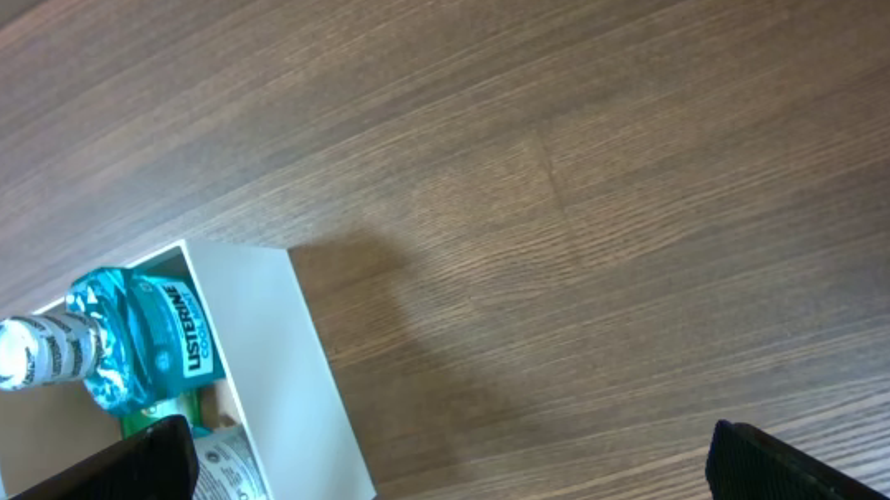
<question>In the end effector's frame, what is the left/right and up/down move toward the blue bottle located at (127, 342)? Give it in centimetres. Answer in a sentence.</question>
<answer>In the gripper's frame, pointing the fingers straight at the blue bottle located at (127, 342) calls for a shift of 16.6 centimetres left and 7.9 centimetres down.</answer>
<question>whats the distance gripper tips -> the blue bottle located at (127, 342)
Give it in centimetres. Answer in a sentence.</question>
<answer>Right now, the blue bottle located at (127, 342) is 23.4 centimetres from the gripper tips.</answer>
